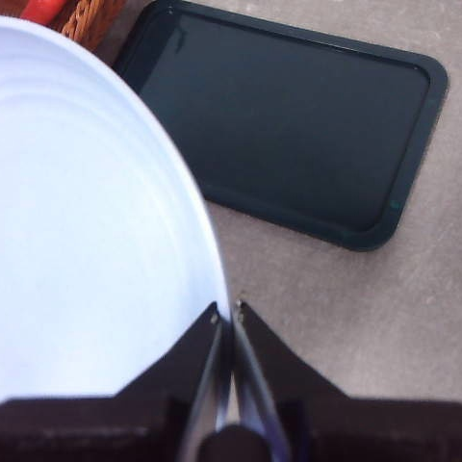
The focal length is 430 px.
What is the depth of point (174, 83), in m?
0.376
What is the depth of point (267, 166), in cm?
33.8
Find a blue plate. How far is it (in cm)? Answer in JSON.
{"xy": [38, 231], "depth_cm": 17.1}
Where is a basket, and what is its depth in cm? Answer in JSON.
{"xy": [95, 19], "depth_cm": 34.9}
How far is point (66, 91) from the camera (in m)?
0.147
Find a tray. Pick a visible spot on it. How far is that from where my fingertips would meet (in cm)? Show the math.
Where the fingertips would meet: pixel (231, 333), depth ≈ 12.3 cm
Tray: pixel (288, 120), depth ≈ 34.6 cm
Forward = object depth - fingertip depth = 34.6 - 12.3 = 22.3 cm
Right of the fingertips ≈ 4.7 cm
Down from the fingertips ≈ -11.7 cm
Straight-line distance = √(forward² + right² + down²) = √(22.3² + 4.7² + (-11.7)²) = 25.6 cm
